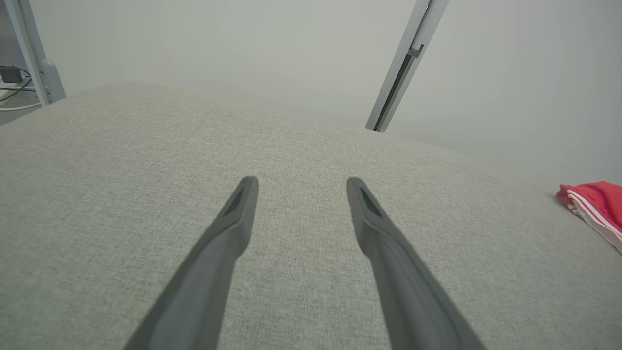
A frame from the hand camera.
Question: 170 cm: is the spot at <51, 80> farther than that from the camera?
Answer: no

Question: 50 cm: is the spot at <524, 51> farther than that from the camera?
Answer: yes

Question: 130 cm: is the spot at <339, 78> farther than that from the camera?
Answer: no

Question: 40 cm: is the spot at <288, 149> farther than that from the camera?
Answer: no

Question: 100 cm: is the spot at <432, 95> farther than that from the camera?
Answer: no

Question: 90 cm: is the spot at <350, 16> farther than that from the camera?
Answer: no

